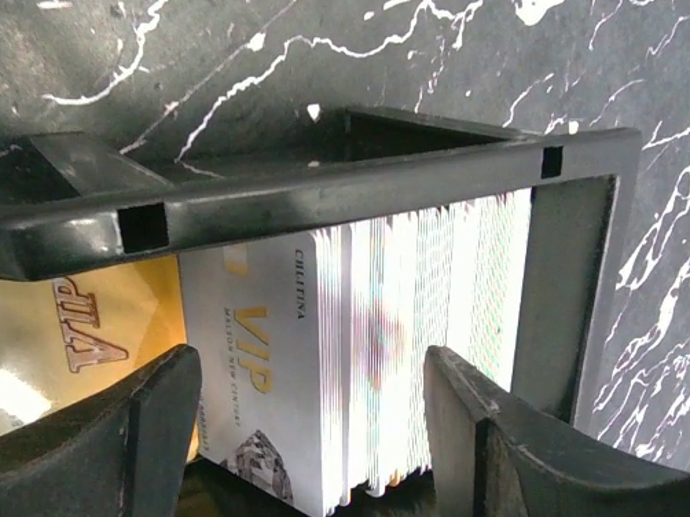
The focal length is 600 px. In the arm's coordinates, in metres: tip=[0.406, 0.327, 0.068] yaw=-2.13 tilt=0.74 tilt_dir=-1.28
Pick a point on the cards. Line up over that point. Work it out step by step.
Cards: at (403, 351)
Going straight down, the gripper lands at: (307, 357)
Error right in the image ≈ 0.022 m
Error up in the image ≈ 0.000 m
Image right, in the arm's axes = (cos(yaw), sin(yaw)) = (cos(-2.13), sin(-2.13)) = (-0.531, -0.848)
Image up, in the arm's axes = (-sin(yaw), cos(yaw)) = (0.848, -0.531)
Move = error right * image right + error up * image up = 0.022 * (-0.531, -0.848) + 0.000 * (0.848, -0.531) = (-0.012, -0.019) m
New position = tip + move = (0.406, 0.327) + (-0.012, -0.019) = (0.394, 0.308) m
Distance to move = sqrt((-0.012)^2 + (-0.019)^2) = 0.022 m
Lined up already (within 0.02 m)? 0.022 >= 0.02, so no
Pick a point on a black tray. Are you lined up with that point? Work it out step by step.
Black tray: at (305, 193)
Going straight down, the gripper lands at: (307, 357)
Error right in the image ≈ -0.016 m
Error up in the image ≈ 0.048 m
Image right, in the arm's axes = (cos(yaw), sin(yaw)) = (cos(-2.13), sin(-2.13)) = (-0.531, -0.848)
Image up, in the arm's axes = (-sin(yaw), cos(yaw)) = (0.848, -0.531)
Move = error right * image right + error up * image up = -0.016 * (-0.531, -0.848) + 0.048 * (0.848, -0.531) = (0.049, -0.012) m
New position = tip + move = (0.406, 0.327) + (0.049, -0.012) = (0.455, 0.315) m
Distance to move = sqrt(0.049^2 + (-0.012)^2) = 0.050 m
Lined up (within 0.02 m)? 0.050 >= 0.02, so no
